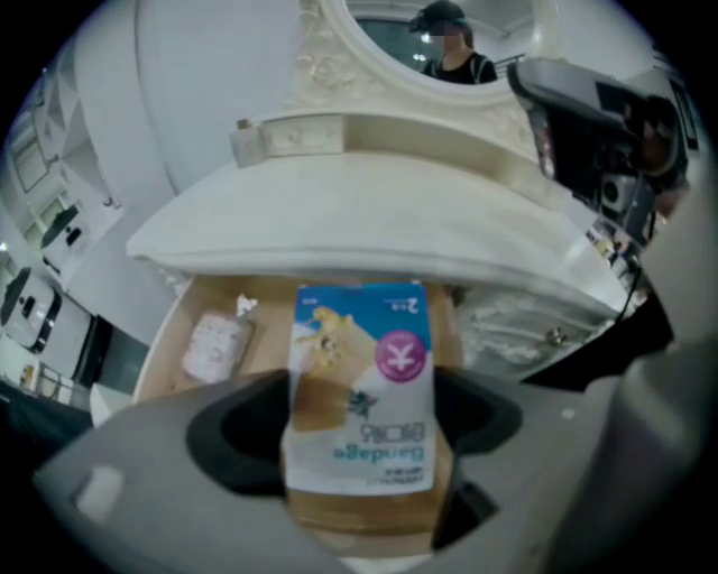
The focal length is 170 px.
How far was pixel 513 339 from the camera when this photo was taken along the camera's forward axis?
0.223 m

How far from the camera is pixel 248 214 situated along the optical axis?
0.486 ft

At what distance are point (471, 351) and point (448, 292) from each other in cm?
19.6

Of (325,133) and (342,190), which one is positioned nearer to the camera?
(342,190)

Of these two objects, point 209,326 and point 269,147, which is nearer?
point 209,326

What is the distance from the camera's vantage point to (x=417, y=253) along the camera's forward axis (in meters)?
0.118

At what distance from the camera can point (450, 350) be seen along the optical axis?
14.5 cm

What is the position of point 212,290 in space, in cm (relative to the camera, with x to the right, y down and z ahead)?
(-20.5, 0.5, 19.2)

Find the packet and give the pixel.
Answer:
(359, 370)

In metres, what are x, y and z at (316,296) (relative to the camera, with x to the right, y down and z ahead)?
(-0.028, 0.006, 0.110)

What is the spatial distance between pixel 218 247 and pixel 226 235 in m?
0.015

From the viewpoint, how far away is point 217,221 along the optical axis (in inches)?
5.63

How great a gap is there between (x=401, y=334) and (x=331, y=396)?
2.18 inches

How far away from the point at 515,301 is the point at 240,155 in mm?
497

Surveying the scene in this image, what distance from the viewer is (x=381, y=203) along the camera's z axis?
0.538 feet

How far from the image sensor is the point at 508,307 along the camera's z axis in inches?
6.66

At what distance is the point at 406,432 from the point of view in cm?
7.7
